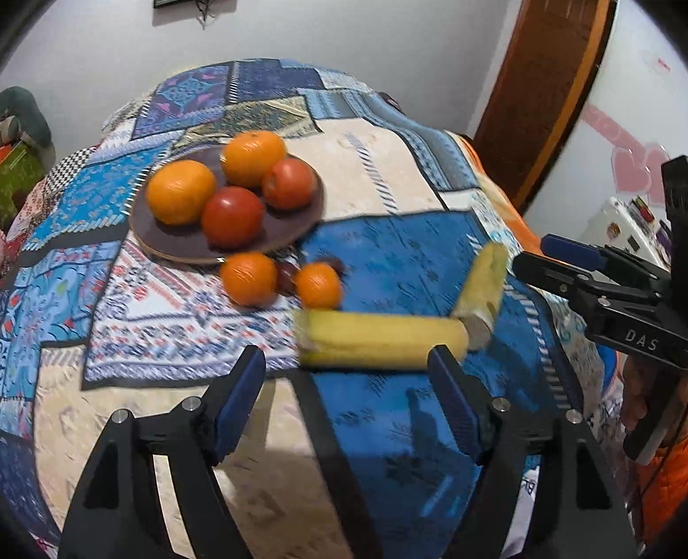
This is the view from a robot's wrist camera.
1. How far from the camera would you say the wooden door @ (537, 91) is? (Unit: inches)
45.8
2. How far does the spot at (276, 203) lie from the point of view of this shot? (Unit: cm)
22.6
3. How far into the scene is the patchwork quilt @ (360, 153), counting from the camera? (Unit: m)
0.311
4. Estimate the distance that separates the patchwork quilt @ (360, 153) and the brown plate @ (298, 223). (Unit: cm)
15.3
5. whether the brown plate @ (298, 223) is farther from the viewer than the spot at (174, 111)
Nope.
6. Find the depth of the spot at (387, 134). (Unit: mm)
338
